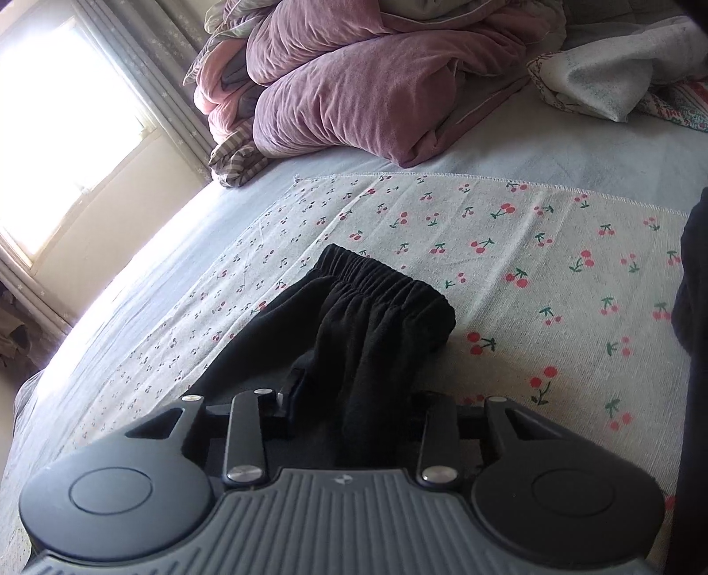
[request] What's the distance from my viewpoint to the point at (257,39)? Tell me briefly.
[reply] Looks like 48.2 cm.
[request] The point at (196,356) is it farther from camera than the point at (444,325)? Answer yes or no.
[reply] Yes.
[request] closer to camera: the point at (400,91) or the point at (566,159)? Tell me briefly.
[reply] The point at (566,159), by the look of it.
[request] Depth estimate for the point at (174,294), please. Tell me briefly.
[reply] Around 46.1 cm.
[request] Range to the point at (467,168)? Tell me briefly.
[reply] I'd estimate 26.1 cm.
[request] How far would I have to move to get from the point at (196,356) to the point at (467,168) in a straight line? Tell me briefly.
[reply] I get 30.2 cm.
